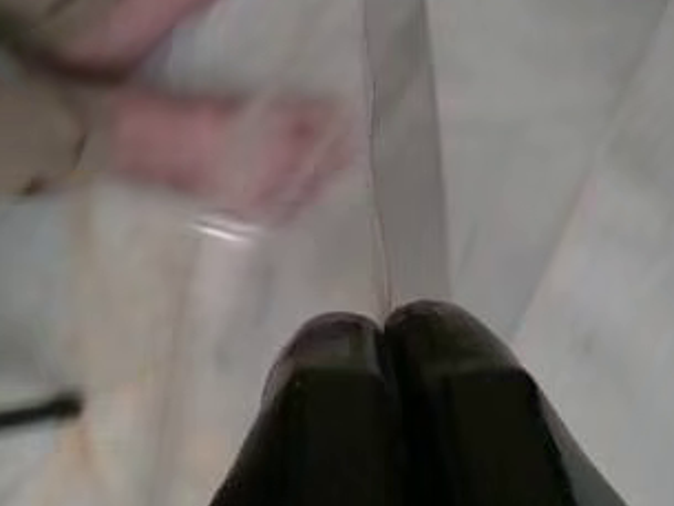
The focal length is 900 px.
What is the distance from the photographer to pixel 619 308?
62.6 cm

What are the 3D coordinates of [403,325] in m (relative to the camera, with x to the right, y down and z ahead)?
(0.007, 0.008, 0.092)

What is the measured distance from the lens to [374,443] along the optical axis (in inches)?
2.61

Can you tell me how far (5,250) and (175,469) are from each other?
0.26 metres

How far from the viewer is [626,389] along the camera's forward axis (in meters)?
0.62

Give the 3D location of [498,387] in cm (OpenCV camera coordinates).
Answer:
(1.3, 1.1, 7.1)

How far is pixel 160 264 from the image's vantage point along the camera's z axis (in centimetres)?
75.8

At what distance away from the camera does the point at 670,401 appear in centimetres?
61.3

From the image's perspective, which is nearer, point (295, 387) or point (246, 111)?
point (295, 387)

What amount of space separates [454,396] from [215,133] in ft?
2.10

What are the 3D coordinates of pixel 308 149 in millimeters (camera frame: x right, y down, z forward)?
(-23, -81, 697)

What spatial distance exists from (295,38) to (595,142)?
24.9cm

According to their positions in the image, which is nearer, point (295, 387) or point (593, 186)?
point (295, 387)

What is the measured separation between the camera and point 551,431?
69 mm

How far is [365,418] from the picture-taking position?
0.224 ft

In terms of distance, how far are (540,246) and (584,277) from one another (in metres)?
0.04

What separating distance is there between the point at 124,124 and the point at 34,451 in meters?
0.32

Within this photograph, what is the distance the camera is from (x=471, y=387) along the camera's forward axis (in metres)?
0.07

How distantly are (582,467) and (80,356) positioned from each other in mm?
761

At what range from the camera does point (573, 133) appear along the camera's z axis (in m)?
0.64
